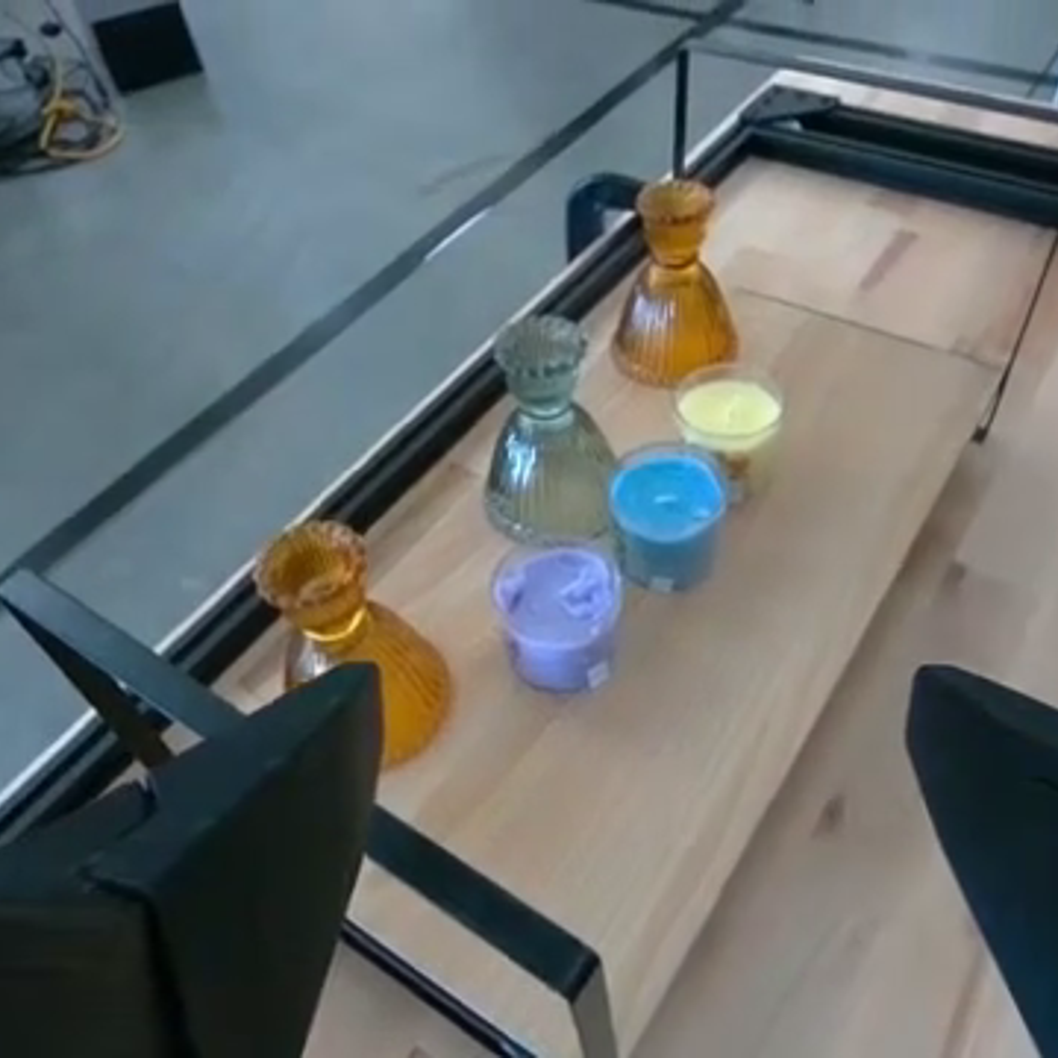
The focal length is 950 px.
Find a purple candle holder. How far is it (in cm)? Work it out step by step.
Location: (559, 583)
Edges: (556, 548), (556, 692)
Span in the image = 692 - 548 = 144 px
Actual span ≈ 5.8 cm
Distance = focal length * actual span / span in the image = 950 * 5.8 / 144 = 38.3 cm
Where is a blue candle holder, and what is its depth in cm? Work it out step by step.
Location: (668, 486)
Edges: (668, 445), (668, 592)
Span in the image = 592 - 445 = 147 px
Actual span ≈ 6.5 cm
Distance = focal length * actual span / span in the image = 950 * 6.5 / 147 = 42.0 cm
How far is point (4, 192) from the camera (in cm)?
257.0
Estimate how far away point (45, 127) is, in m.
2.696
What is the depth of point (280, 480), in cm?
176.3
